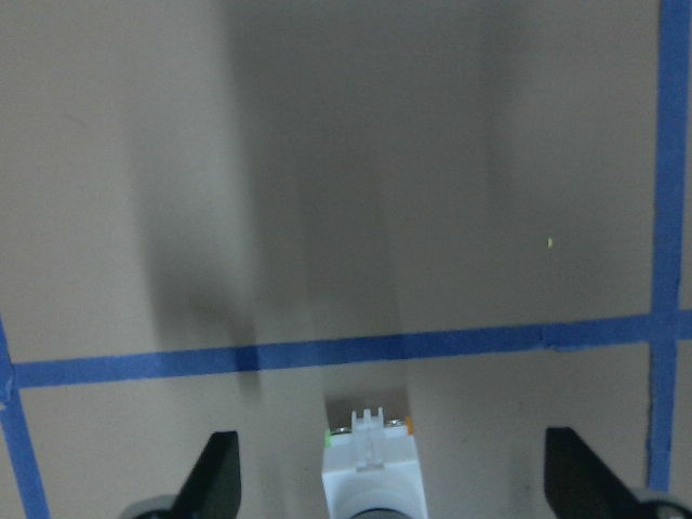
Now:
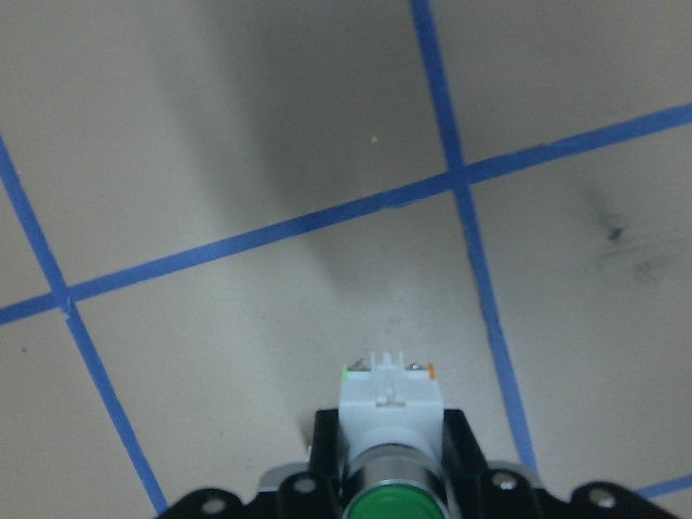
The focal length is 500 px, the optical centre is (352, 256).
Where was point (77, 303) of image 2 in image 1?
[22, 390]
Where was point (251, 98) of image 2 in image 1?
[374, 137]
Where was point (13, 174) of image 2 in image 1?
out of view
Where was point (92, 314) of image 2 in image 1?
[41, 408]
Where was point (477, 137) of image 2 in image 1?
out of view
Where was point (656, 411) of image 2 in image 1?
out of view
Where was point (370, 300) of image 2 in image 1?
[477, 476]
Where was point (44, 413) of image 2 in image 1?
out of view
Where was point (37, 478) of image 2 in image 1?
out of view
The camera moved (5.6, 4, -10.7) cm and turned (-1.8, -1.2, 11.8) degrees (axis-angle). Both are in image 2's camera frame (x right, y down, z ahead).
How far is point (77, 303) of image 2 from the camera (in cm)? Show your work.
Match in image 1: (22, 390)
Lens distortion: small
Without the rotation = (22, 390) rotated by (1.8, 1.2, -11.8) degrees = (72, 434)
Shift in y = 434 - 303 = 131 px
Pixels from centre = 434 - 256 = 178 px
Depth = (focal length · move down - pixels from centre · move ahead) / shift = (500 · 4 - 178 · (-10.7)) / 131 = (2000 - (-1904.6)) / 131 = 3904.6 / 131 = 29.8 cm
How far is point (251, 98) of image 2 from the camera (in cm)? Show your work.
Match in image 1: (374, 137)
Lens distortion: small
Without the rotation = (374, 137) rotated by (1.8, 1.2, -11.8) degrees = (358, 117)
Shift in x = 358 - 251 = 107 px
Pixels from centre = 358 - 352 = 6 px
Depth = (focal length · move right - pixels from centre · move ahead) / shift = (500 · 5.6 - 6 · (-10.7)) / 107 = (2800 - (-64.2)) / 107 = 2864.2 / 107 = 26.8 cm
